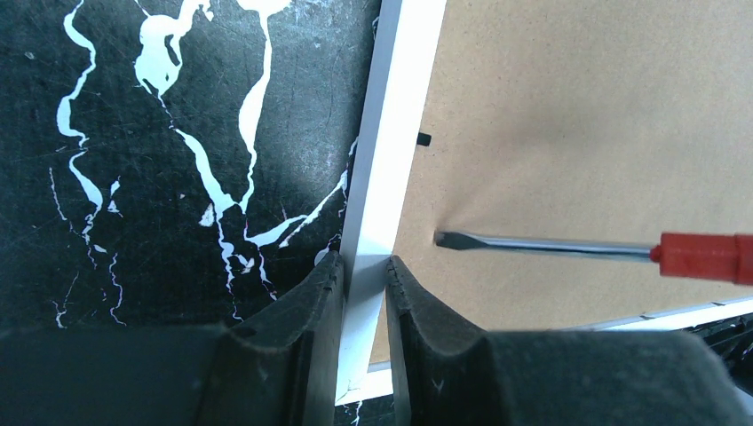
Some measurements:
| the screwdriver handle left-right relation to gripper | Right |
